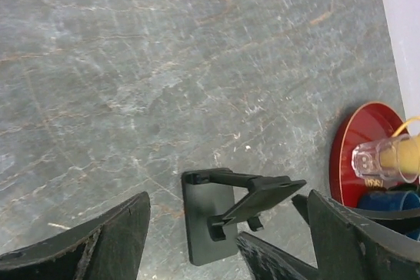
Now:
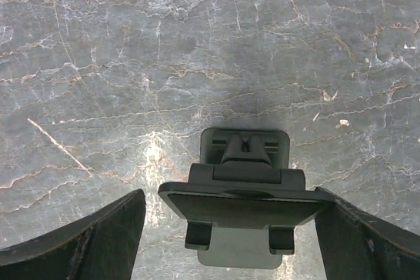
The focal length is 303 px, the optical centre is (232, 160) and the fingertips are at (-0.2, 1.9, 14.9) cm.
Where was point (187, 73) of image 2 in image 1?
[160, 147]
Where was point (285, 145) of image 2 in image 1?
[228, 169]
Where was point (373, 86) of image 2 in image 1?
[253, 124]
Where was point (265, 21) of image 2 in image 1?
[193, 103]
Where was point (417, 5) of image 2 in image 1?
[256, 79]
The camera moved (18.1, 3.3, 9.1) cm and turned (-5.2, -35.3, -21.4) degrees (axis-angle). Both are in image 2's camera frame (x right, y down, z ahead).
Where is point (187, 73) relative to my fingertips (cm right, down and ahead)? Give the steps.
In image 1: (160, 147)
Lens distortion: small
With the camera's turn undone = (160, 147) rotated by (5.2, 35.3, 21.4) degrees = (366, 128)
Parallax in x = 366 - 187 = 179 px
Pixels from centre = 366 - 232 = 134 px
Depth = (focal length * move right - pixels from centre * move ahead) / parallax = (303 * 18.1 - 134 * 9.1) / 179 = (5484.3 - 1219.4) / 179 = 4264.9 / 179 = 23.8 cm
Right of the camera = (x - centre x) * depth / focal length = (187 - 232) * 23.8 / 303 = -3.5 cm
Down from the camera = (y - centre y) * depth / focal length = (73 - 160) * 23.8 / 303 = -6.8 cm
From the fingertips = (right, down, depth) - fingertips = (-3.5, -6.8, 23.8) - (-0.2, 1.9, 14.9) = (-3.3, -8.7, 8.9) cm
If I closed now, would that point be between the fingertips? no
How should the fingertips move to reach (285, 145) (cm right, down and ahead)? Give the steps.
In image 1: (228, 169)
Lens distortion: small
With the camera's turn undone = (228, 169) rotated by (5.2, 35.3, 21.4) degrees = (437, 178)
Parallax in x = 437 - 285 = 152 px
Pixels from centre = 437 - 232 = 205 px
Depth = (focal length * move right - pixels from centre * move ahead) / parallax = (303 * 18.1 - 205 * 9.1) / 152 = (5484.3 - 1865.5) / 152 = 3618.8 / 152 = 23.8 cm
Right of the camera = (x - centre x) * depth / focal length = (285 - 232) * 23.8 / 303 = 4.2 cm
Down from the camera = (y - centre y) * depth / focal length = (145 - 160) * 23.8 / 303 = -1.2 cm
From the fingertips = (right, down, depth) - fingertips = (4.2, -1.2, 23.8) - (-0.2, 1.9, 14.9) = (4.4, -3.1, 8.9) cm
If I closed now, would that point be between the fingertips? no
